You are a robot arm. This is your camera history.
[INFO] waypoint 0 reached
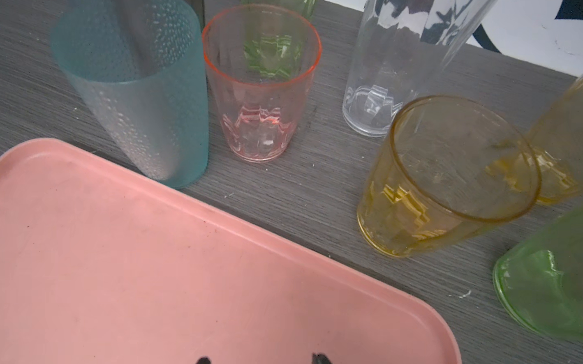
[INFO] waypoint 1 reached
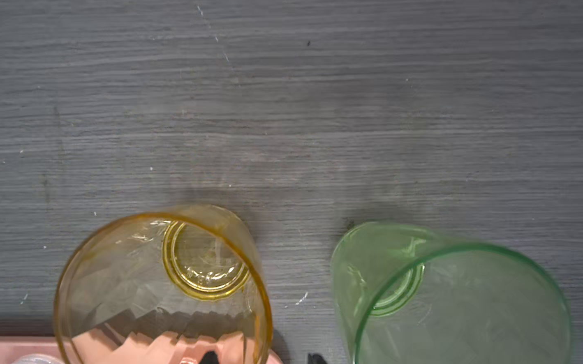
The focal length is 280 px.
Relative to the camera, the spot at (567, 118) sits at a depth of 20 cm.
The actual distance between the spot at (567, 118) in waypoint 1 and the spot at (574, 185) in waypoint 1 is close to 4 cm.
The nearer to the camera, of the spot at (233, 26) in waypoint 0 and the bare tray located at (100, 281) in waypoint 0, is the bare tray located at (100, 281) in waypoint 0.
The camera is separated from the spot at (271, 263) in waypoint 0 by 21 cm.
